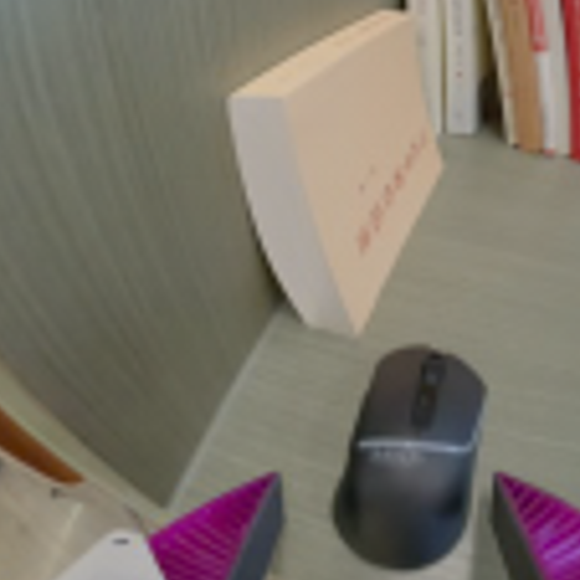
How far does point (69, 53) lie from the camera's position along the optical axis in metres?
0.109

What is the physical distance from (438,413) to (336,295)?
9.0 centimetres

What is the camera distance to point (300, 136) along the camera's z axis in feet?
0.639

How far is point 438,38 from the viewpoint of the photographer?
0.358m

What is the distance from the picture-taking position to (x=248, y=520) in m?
0.122

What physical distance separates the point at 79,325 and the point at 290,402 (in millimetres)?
131

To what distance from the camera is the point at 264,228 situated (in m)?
0.233

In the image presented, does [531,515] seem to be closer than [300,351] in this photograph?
Yes

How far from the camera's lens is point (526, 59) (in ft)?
1.084

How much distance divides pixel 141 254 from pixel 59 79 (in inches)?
3.00

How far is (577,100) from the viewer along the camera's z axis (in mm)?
332

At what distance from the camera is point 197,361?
0.218 m

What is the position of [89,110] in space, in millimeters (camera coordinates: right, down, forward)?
(-67, -56, 125)

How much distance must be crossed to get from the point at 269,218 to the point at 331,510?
5.76 inches

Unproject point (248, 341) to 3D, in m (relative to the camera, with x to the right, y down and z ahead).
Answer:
(-0.025, 0.029, 0.262)

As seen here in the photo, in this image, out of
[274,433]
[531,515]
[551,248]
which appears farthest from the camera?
[551,248]

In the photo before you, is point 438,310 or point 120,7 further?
point 438,310

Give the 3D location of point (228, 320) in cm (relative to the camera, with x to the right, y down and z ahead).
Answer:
(-3.3, 1.6, 23.6)

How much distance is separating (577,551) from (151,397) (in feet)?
0.559

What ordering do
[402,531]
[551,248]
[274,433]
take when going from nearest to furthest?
1. [402,531]
2. [274,433]
3. [551,248]

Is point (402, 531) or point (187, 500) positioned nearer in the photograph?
point (402, 531)

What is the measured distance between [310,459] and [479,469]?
0.278ft

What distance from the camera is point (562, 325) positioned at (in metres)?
0.242
